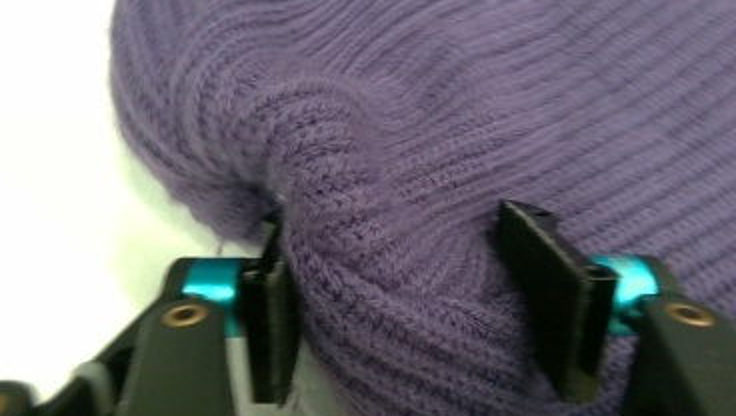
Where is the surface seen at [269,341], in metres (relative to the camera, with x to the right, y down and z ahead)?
(-0.016, 0.022, 0.071)

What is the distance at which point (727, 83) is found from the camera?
10.5 centimetres

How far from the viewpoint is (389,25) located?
111mm

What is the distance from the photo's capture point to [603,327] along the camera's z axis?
0.230 feet

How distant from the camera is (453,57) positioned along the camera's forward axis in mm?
106

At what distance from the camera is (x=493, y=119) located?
98mm

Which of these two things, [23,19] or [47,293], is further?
[23,19]

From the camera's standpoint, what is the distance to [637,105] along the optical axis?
4.03 inches

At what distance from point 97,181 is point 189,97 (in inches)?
1.98

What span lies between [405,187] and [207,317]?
0.157ft

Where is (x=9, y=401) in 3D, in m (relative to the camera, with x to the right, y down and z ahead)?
(-0.042, 0.023, 0.049)

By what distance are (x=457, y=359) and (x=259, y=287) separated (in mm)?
37

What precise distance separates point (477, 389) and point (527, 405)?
0.43 inches

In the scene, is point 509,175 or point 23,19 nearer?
point 509,175

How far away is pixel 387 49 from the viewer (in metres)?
0.110

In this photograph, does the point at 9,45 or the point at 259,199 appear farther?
the point at 9,45

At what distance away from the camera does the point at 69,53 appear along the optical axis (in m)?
0.134

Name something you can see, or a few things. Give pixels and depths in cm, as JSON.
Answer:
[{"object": "hat", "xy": [537, 101], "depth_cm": 10.1}]
